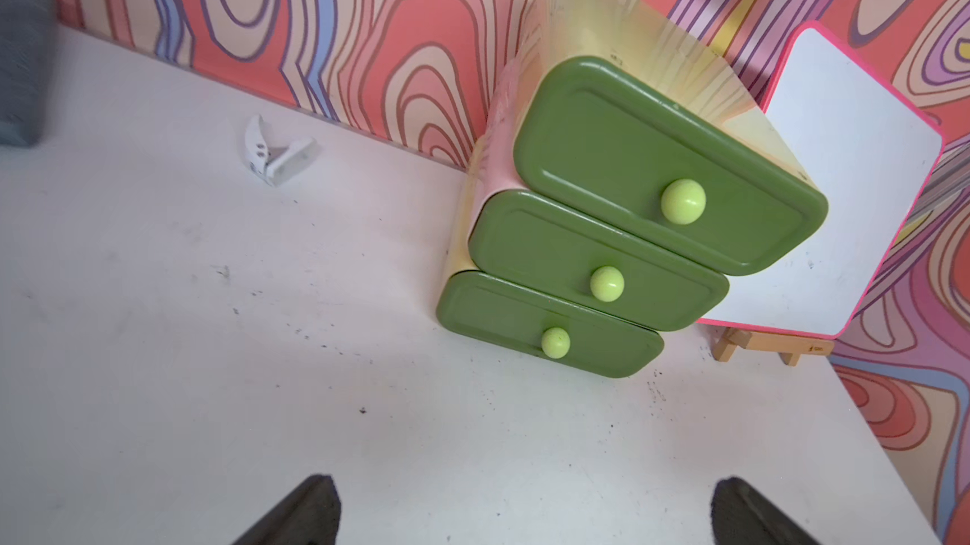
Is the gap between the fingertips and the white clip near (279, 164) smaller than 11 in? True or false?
False
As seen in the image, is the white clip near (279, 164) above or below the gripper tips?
Above.
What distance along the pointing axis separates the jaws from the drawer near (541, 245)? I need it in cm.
Roughly 16.9 cm.
